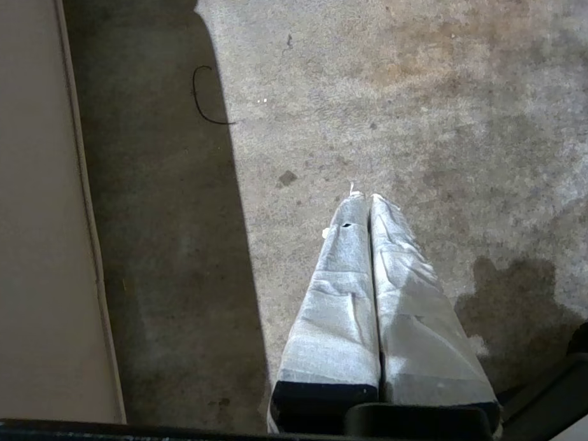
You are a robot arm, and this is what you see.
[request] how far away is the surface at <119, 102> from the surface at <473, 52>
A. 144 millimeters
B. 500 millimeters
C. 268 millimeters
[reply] B
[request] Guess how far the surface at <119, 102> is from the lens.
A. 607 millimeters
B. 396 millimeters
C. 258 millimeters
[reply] A
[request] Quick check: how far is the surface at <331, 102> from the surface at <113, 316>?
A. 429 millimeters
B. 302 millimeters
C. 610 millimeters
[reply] A
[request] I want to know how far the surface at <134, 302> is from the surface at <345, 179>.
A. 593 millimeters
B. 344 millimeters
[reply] B
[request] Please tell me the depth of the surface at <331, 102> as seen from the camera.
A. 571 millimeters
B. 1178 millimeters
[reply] A
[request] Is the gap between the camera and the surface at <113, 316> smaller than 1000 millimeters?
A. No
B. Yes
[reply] B
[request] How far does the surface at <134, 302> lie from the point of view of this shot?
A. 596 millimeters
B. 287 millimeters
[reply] A
